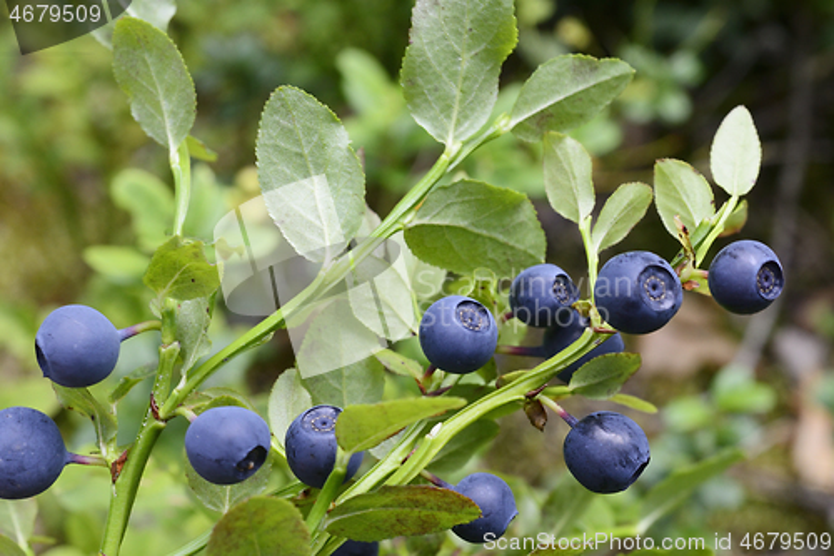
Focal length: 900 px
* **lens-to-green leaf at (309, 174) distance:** 3 in
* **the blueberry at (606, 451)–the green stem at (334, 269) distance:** 1 in
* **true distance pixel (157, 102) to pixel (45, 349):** 1 in
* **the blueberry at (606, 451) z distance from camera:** 3 in
